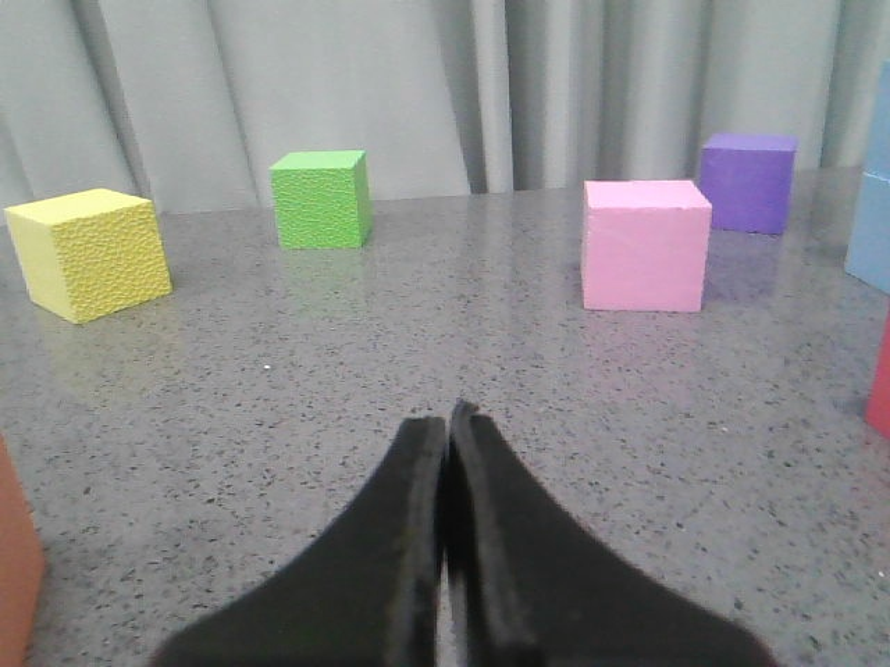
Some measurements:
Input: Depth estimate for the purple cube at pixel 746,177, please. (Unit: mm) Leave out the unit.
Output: 490
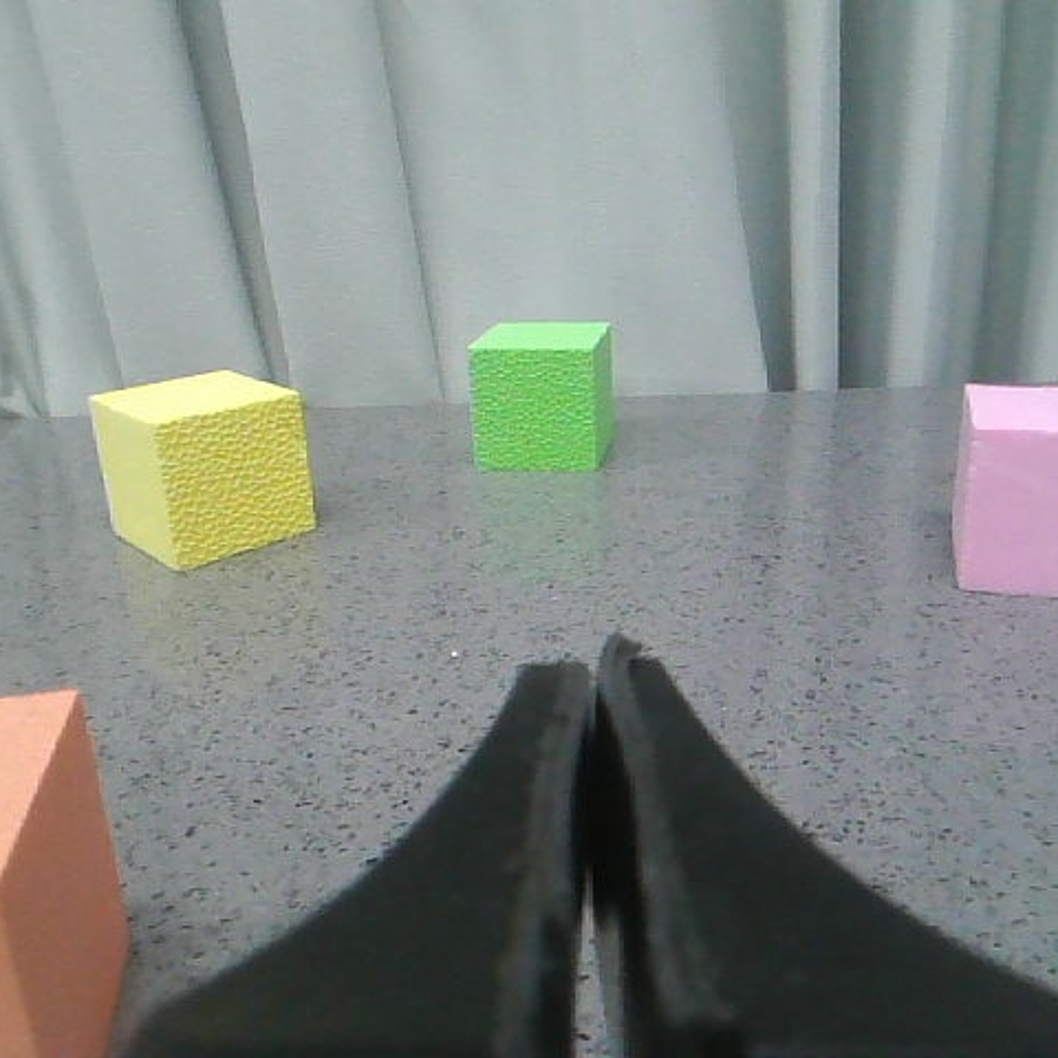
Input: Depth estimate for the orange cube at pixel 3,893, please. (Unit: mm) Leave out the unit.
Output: 160
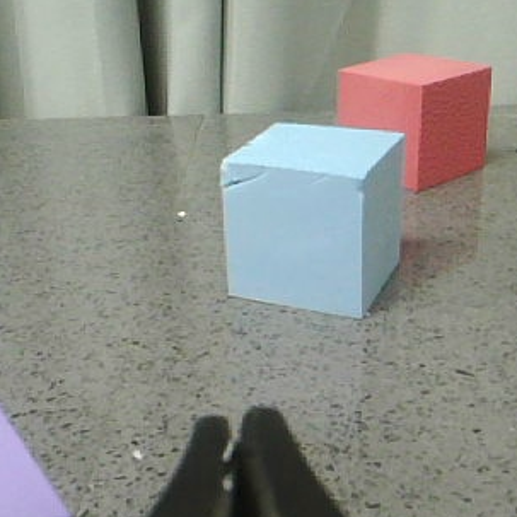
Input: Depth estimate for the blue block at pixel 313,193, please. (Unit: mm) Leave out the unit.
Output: 324
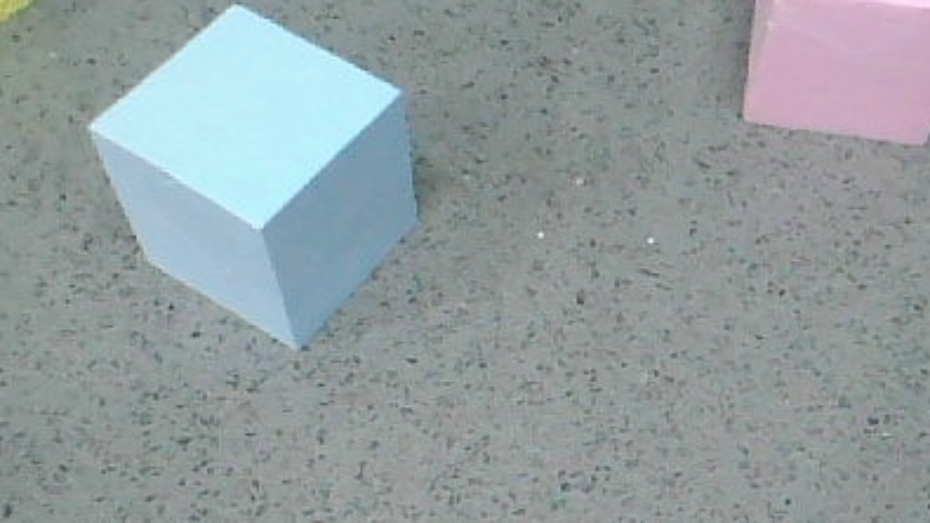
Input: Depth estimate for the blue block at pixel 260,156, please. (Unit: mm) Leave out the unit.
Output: 304
